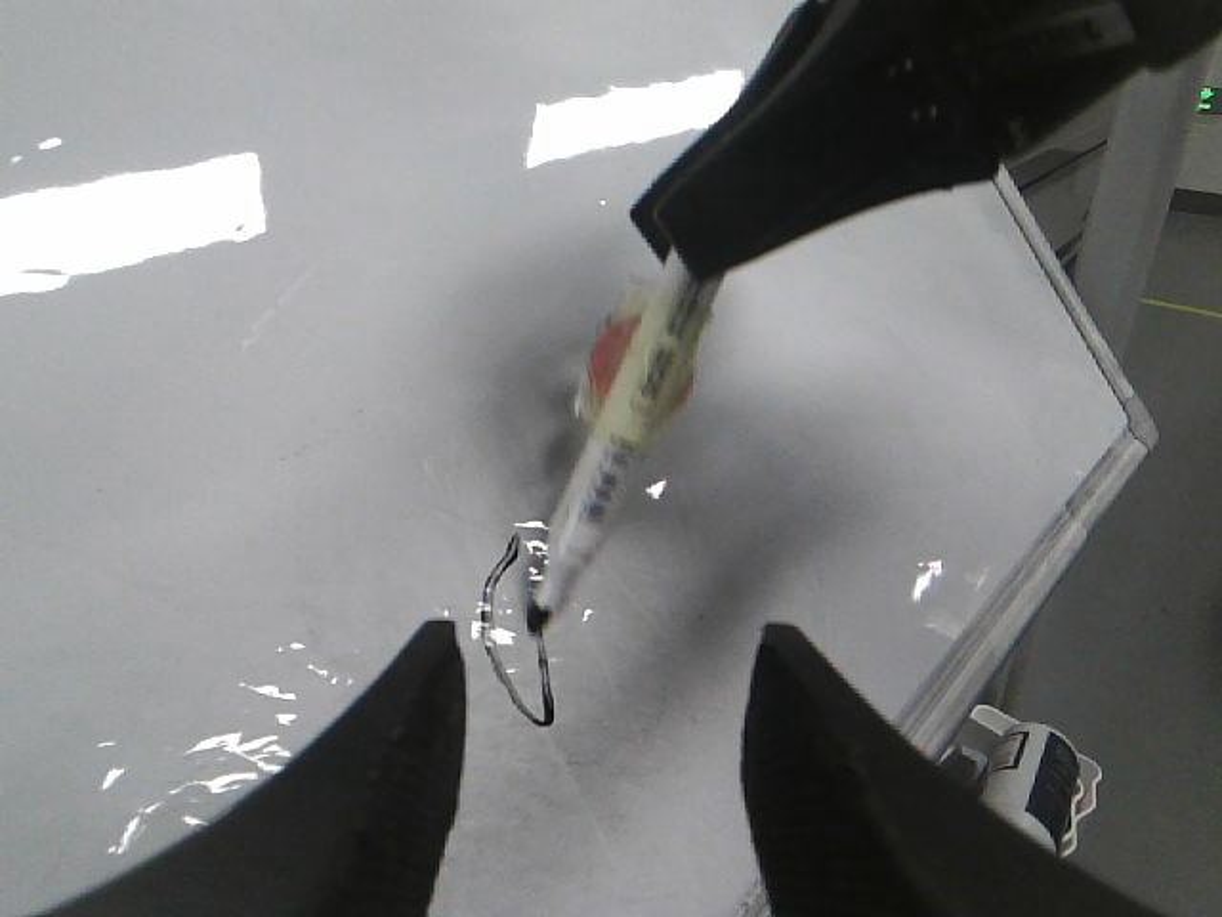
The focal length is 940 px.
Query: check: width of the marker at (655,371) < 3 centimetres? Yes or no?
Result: Yes.
